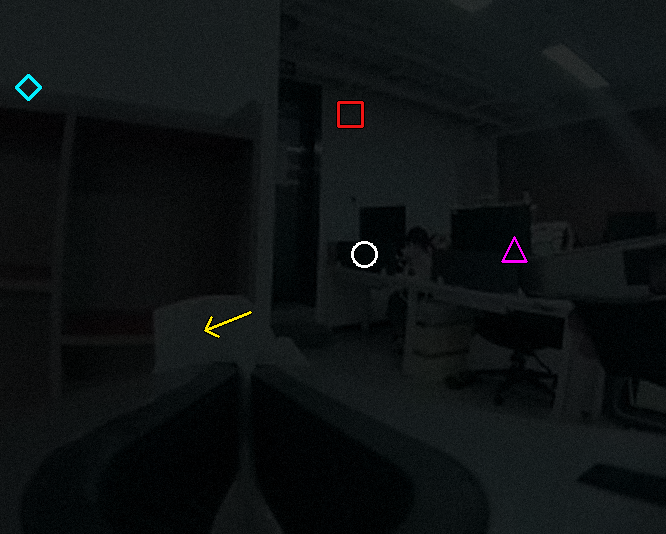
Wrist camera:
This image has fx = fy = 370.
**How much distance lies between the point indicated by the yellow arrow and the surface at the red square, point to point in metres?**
4.19 m

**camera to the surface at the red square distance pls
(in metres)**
3.92 m

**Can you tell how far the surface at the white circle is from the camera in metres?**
3.42 m

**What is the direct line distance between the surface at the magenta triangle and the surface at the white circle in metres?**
1.38 m

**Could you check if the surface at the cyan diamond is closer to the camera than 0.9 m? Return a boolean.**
true

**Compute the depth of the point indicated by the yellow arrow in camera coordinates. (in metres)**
0.11 m

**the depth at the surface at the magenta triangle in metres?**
2.33 m

